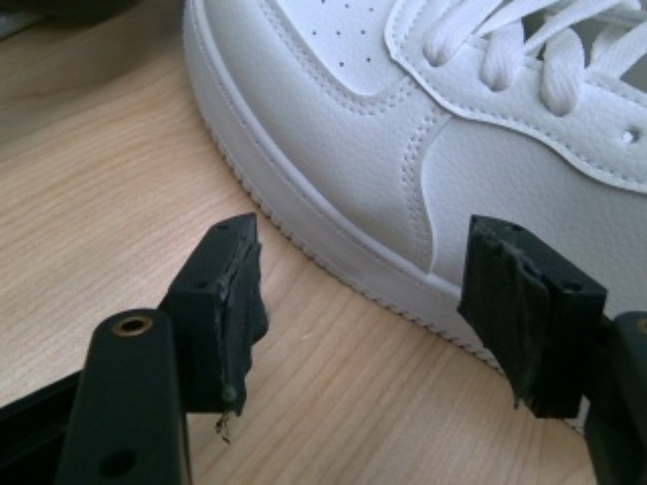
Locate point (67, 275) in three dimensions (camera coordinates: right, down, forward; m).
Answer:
(-0.078, 0.010, 0.131)

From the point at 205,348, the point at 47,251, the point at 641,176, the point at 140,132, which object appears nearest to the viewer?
the point at 205,348

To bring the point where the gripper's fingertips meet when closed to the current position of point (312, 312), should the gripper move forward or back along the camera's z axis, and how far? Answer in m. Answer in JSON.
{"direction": "forward", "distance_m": 0.036}

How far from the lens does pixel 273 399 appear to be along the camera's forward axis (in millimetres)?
135

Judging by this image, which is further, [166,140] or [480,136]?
[166,140]

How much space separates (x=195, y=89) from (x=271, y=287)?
7.6 cm

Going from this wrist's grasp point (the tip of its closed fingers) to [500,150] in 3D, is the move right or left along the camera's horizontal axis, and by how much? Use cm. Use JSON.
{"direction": "right", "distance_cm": 3.5}

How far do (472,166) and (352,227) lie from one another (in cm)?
3.9

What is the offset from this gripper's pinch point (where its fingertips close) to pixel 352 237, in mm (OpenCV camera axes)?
(0, -8, 23)

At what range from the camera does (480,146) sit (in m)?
0.112

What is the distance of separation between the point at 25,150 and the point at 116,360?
4.58 inches

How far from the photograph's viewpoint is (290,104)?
12.6cm

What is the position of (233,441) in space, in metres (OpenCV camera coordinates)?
(-0.026, 0.058, 0.127)

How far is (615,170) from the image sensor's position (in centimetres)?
9.9

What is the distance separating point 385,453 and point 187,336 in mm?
93

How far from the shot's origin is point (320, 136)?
0.408 feet

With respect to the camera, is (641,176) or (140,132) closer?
(641,176)

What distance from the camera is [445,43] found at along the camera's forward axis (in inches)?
4.39

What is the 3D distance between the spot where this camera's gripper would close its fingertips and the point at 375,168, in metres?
0.029

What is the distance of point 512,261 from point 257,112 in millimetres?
87

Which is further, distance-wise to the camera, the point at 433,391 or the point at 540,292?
the point at 433,391

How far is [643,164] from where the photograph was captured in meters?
0.097

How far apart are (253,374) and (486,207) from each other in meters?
0.084

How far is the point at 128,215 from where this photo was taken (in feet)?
0.471

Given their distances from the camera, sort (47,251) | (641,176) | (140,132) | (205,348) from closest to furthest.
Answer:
(205,348)
(641,176)
(47,251)
(140,132)

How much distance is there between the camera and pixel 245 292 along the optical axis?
0.088 metres

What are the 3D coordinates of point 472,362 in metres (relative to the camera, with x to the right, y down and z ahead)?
(0.054, 0.043, 0.158)
